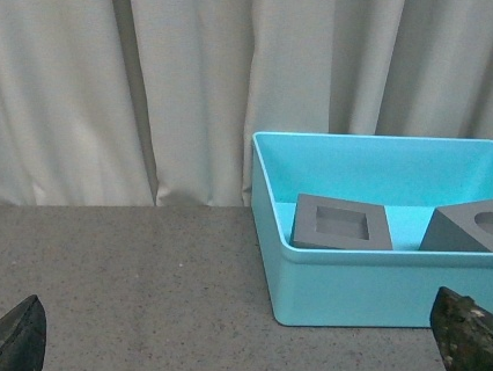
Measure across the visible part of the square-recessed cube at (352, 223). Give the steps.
True size ≈ 9.1 cm
Opposite edges: (294, 220), (387, 226)
Size in pixels = √((387 - 294)² + (226 - 220)²) = 93 px
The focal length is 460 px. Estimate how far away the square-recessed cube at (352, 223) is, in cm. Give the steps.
Depth = focal length · true size / size in pixels = 460 · 9.1 / 93 = 45.0 cm
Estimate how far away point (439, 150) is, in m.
0.59
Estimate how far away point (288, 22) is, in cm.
49.1
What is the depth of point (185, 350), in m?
0.42
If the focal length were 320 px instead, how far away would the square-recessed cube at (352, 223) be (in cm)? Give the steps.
Depth = focal length · true size / size in pixels = 320 · 9.1 / 93 = 31.3 cm
